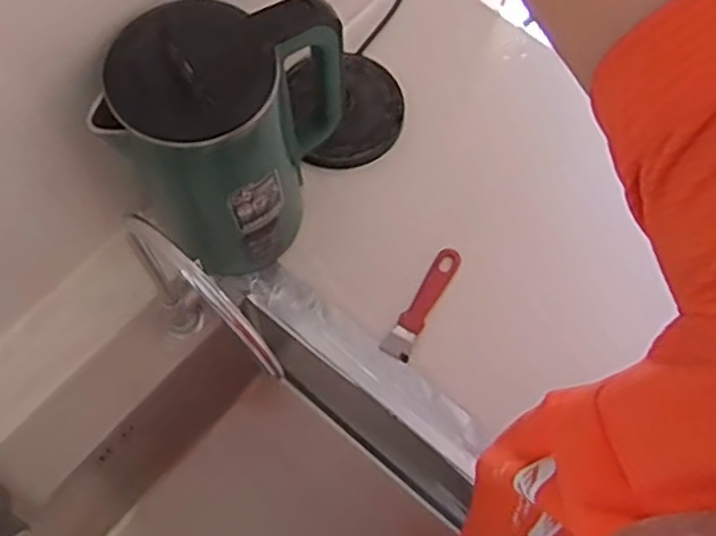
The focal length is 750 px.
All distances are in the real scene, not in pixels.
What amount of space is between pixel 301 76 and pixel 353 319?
9.10 inches

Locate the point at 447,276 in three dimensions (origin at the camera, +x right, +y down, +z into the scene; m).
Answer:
(0.088, 0.008, 0.739)

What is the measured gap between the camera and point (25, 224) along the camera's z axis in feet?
2.337

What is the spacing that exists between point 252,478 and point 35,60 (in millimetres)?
878

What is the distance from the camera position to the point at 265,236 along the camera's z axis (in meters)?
0.691

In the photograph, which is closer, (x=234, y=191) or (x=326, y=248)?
(x=234, y=191)

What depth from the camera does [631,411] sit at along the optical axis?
22.6cm

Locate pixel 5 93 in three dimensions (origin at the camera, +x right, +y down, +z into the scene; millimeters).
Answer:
(-317, -157, 679)

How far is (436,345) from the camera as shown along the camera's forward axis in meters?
0.700

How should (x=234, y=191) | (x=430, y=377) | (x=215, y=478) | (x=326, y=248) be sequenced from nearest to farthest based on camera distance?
(x=234, y=191) → (x=430, y=377) → (x=326, y=248) → (x=215, y=478)

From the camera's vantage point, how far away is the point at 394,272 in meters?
0.757

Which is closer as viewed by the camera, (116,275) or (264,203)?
(264,203)

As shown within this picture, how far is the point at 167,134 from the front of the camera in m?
0.550

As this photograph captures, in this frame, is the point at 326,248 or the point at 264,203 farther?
the point at 326,248

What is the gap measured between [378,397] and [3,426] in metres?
0.350

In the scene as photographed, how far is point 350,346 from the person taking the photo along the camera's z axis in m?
0.712

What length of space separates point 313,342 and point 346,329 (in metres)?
0.034

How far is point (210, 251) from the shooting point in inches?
28.18

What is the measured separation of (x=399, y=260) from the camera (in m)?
0.763

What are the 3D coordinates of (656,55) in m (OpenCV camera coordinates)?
(0.069, -0.049, 0.174)

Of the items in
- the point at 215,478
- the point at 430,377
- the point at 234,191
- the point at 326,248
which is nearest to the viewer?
the point at 234,191

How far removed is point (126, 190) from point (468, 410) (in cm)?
39.2

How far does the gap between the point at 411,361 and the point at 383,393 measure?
0.130 feet
